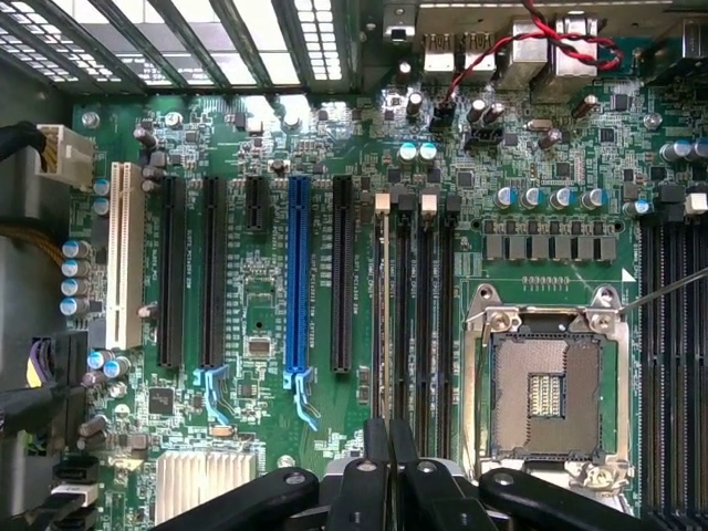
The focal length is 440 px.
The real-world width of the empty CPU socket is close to 47 mm.
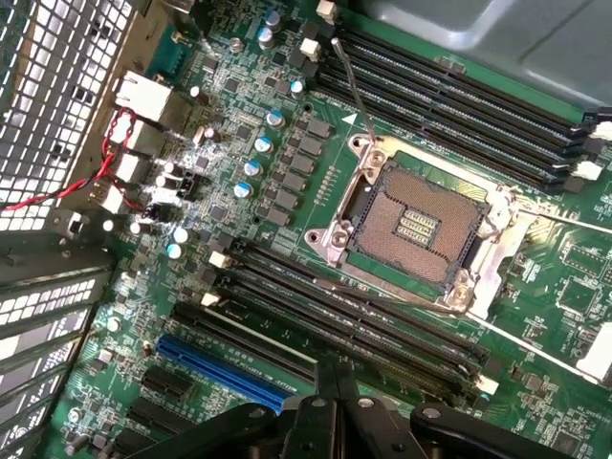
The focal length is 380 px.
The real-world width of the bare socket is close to 86 mm.
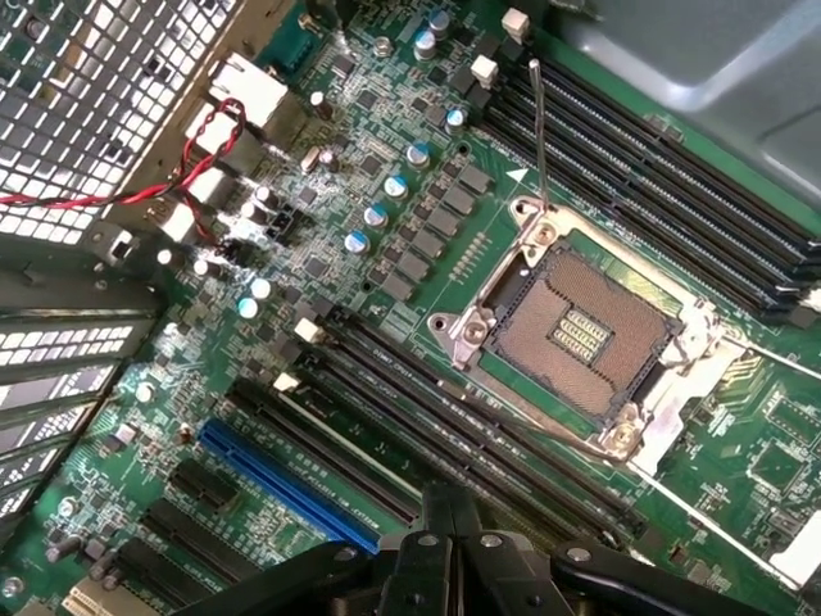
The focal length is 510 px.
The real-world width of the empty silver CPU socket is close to 86 mm.
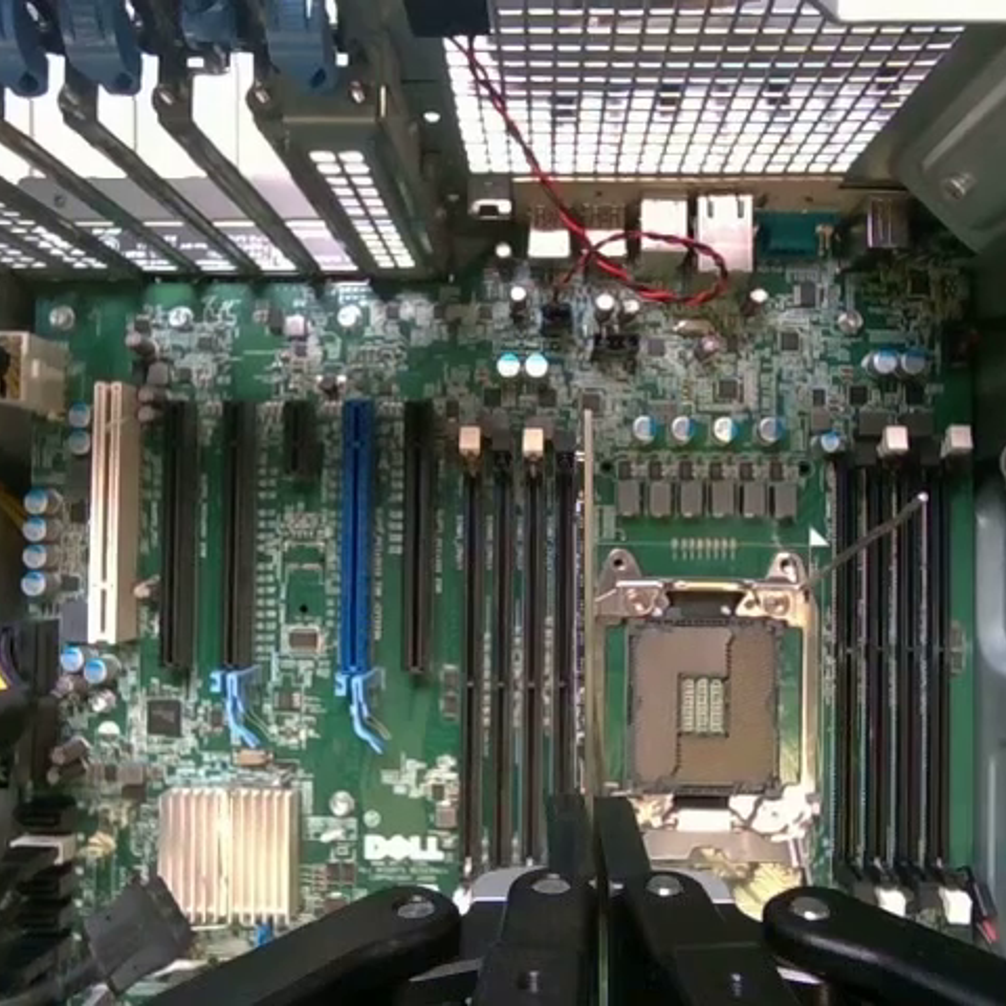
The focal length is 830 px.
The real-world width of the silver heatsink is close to 46 mm.
